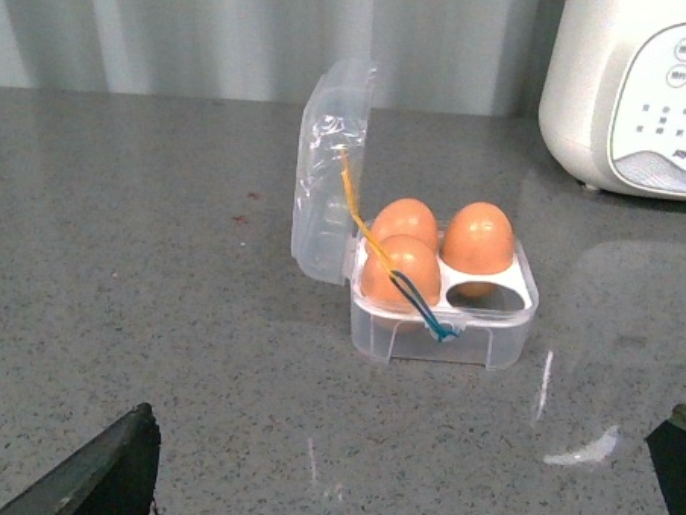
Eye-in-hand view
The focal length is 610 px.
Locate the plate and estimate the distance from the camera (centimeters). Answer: This image doesn't seem to have a plate in it.
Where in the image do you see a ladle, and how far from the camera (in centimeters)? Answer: This photo doesn't show any ladle.
